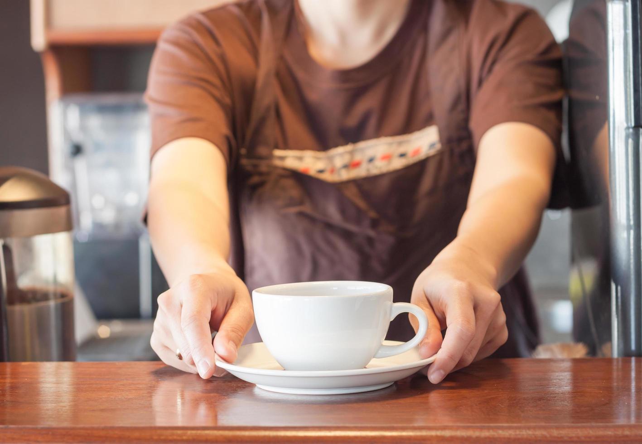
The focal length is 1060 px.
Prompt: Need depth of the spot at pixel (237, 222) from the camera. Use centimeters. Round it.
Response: approx. 123 cm

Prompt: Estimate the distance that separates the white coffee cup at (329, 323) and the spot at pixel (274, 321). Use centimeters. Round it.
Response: approx. 4 cm

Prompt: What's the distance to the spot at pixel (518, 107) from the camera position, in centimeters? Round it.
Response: approx. 109 cm

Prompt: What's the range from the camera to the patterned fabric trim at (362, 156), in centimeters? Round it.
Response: approx. 121 cm

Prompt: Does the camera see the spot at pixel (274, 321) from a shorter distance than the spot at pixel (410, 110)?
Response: yes

